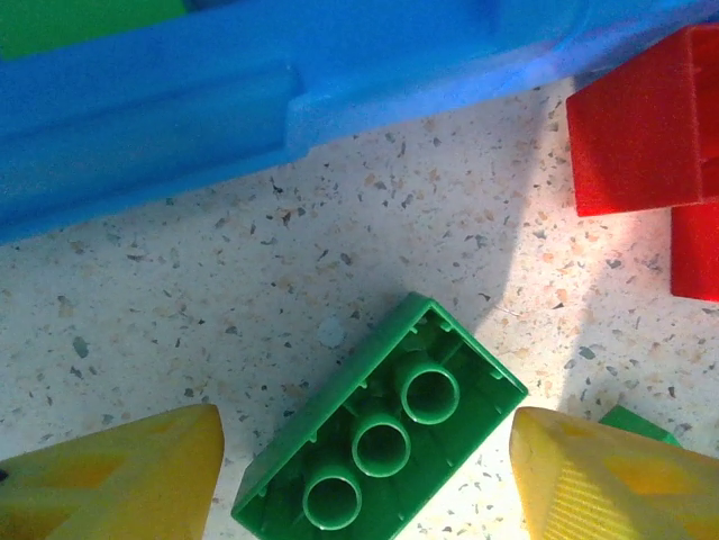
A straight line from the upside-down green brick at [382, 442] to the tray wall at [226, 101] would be 8.4 centimeters long.
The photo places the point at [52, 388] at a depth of 11.1 centimeters.
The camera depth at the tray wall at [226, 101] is 5.7 centimeters.
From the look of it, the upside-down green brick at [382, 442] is 10.6 centimeters from the camera.
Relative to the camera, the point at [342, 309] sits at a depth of 11.6 centimeters.
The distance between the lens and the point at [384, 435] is 10.7 centimeters.
